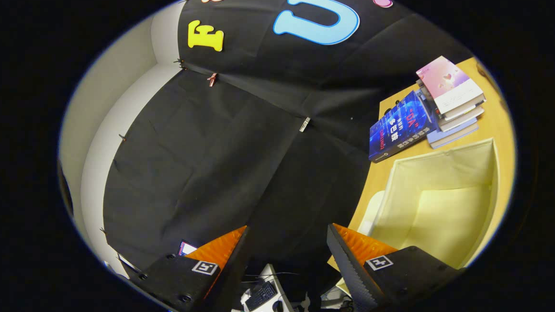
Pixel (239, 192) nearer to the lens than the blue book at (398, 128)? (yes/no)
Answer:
no
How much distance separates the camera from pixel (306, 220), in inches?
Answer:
roughly 33.4 in
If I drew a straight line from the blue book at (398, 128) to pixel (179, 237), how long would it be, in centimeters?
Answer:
roughly 117.7 cm
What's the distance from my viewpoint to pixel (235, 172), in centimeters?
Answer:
roughly 83.2 cm
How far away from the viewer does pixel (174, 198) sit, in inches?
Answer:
roughly 28.6 in
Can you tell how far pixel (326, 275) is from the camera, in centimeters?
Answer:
roughly 76.8 cm
